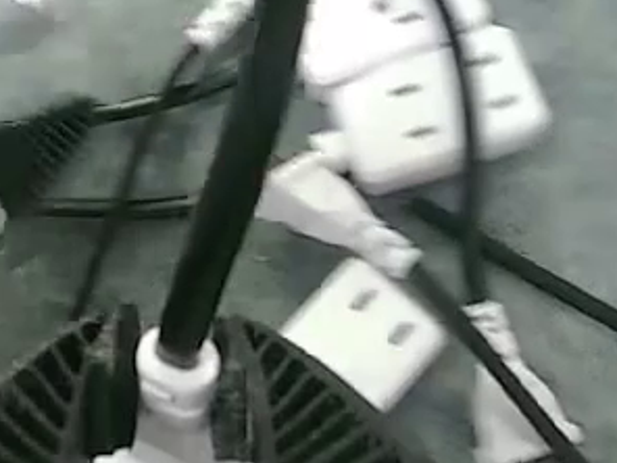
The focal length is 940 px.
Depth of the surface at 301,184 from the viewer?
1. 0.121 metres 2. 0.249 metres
2.
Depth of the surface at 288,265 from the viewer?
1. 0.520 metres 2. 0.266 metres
2.
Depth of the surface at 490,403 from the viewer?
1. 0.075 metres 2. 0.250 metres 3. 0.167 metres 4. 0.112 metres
2.
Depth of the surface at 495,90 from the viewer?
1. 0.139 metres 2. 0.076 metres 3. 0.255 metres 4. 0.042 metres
3.
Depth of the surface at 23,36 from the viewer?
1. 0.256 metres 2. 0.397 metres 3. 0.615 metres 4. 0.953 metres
1.
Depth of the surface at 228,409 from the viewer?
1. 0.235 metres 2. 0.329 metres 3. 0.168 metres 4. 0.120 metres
4.
